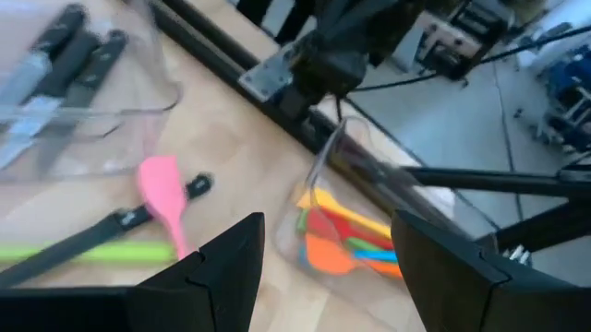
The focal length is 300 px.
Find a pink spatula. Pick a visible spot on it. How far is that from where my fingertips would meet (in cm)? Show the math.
Where the fingertips would meet: pixel (325, 220), depth ≈ 11.0 cm
Pink spatula: pixel (162, 188), depth ≈ 28.2 cm
Ahead = object depth − fingertip depth = 28.2 − 11.0 = 17.2 cm
Right of the fingertips ≈ -13.8 cm
Down from the fingertips ≈ 0.0 cm
Total distance = √(ahead² + right² + down²) = √(17.2² + (-13.8)² + 0.0²) = 22.1 cm
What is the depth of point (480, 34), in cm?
21.7
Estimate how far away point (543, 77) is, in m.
5.071
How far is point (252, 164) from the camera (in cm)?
38.3
